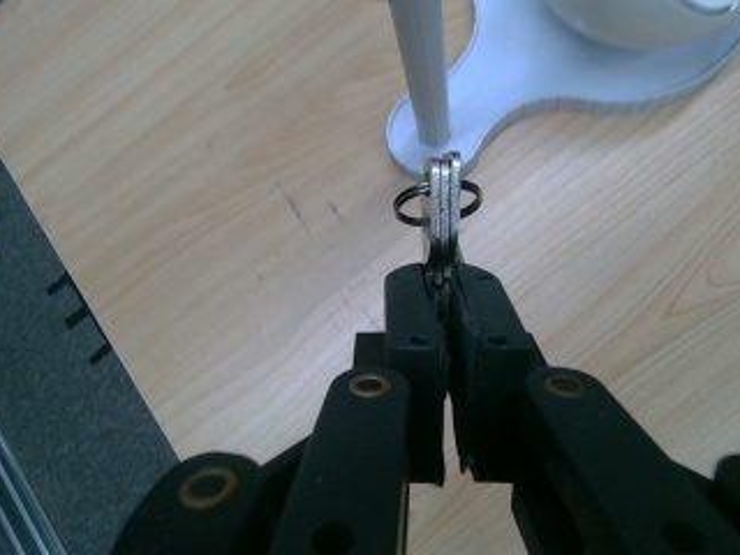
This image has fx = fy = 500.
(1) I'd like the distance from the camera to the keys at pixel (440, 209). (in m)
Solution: About 0.099 meters.
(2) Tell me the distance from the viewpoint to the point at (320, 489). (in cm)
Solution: It's roughly 5.4 centimeters from the lens.
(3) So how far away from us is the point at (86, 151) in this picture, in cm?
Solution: Around 34.9 centimeters.
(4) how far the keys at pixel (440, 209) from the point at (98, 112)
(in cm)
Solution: Around 34.1 centimeters.
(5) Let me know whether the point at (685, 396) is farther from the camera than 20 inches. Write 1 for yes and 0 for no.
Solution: 0
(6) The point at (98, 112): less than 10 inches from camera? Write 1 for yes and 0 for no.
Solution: 0
